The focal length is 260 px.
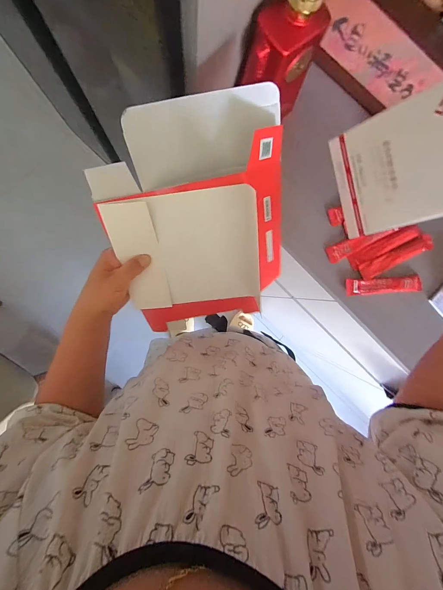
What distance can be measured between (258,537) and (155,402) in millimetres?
139

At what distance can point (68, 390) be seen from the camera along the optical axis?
1.111 ft

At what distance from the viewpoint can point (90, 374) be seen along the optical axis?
0.35 m

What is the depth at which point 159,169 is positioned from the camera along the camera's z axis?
29.1cm

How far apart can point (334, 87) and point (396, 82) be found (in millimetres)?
94

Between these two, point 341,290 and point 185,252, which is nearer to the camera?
point 185,252

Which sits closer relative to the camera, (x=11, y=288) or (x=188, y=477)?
(x=188, y=477)

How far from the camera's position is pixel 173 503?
177 mm

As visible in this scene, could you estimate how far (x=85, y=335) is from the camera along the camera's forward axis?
13.81 inches

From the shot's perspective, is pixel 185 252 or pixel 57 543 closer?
pixel 57 543

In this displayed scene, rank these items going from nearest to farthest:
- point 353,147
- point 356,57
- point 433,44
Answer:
point 353,147 < point 433,44 < point 356,57

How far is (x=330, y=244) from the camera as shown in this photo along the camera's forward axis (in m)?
0.45

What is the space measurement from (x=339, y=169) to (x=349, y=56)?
10.47 inches

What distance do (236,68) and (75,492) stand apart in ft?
1.61

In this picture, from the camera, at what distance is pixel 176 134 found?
0.932ft

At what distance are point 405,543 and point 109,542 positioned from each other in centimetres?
19.1

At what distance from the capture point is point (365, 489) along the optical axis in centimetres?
21.1

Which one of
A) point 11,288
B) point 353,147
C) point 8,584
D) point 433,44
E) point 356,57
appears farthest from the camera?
point 11,288

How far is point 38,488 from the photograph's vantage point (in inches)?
7.54

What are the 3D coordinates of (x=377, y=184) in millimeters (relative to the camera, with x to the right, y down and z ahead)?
(175, -124, 292)

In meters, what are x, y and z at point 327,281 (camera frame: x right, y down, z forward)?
(0.186, -0.025, 0.457)

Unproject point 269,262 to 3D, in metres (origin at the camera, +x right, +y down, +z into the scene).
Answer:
(0.069, -0.046, 0.371)

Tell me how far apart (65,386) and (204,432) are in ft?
0.71
